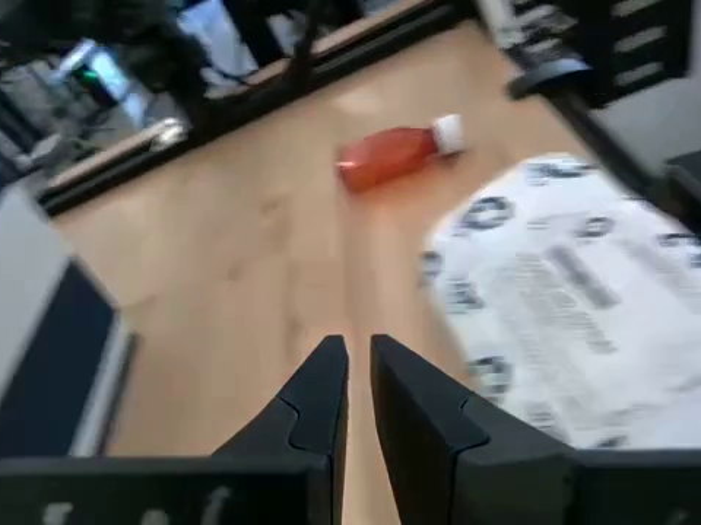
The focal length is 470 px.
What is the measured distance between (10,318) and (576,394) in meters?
0.307

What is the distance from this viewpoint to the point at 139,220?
586 millimetres

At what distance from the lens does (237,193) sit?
20.96 inches

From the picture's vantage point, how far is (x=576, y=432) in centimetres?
17.9

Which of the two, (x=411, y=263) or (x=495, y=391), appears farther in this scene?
(x=411, y=263)

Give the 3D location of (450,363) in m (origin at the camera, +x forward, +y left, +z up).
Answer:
(0.277, -0.057, -0.058)

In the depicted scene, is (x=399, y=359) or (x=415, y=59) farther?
(x=415, y=59)

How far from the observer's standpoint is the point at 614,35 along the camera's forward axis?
0.558m

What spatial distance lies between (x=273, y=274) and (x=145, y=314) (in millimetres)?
139

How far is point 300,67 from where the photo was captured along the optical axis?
2.033ft

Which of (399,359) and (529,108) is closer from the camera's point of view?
(399,359)

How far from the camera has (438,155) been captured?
1.382ft

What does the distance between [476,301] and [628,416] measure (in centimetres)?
9.1

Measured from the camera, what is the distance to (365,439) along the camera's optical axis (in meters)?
0.263

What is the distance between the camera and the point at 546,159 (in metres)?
0.294

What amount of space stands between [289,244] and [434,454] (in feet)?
1.200

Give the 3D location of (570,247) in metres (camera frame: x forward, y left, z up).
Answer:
(0.236, -0.105, 0.007)
